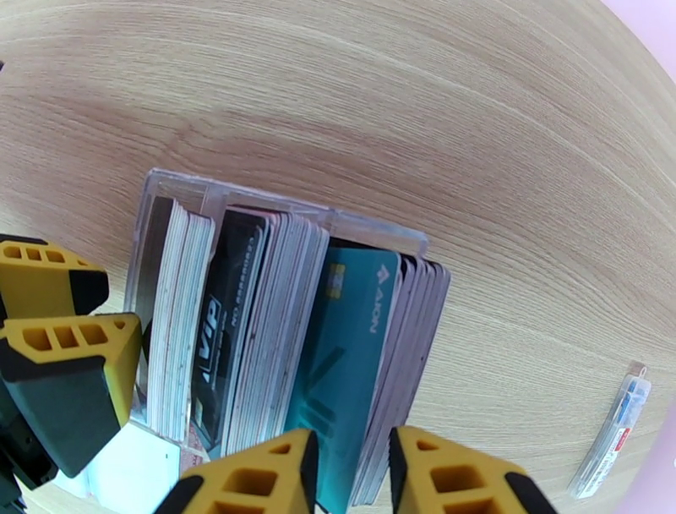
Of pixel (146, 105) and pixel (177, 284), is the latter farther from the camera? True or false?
False

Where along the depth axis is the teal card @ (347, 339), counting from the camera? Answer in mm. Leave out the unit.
100

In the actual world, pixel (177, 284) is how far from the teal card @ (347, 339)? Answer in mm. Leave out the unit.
57

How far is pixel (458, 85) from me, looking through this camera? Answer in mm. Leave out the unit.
171

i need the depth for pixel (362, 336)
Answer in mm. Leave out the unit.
97

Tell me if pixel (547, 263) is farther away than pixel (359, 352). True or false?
True

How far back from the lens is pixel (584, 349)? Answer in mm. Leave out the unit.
207

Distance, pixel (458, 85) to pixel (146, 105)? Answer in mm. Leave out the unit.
167

